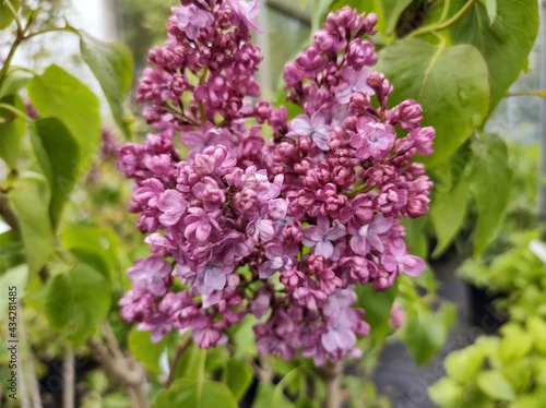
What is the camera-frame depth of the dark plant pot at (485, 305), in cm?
169.3
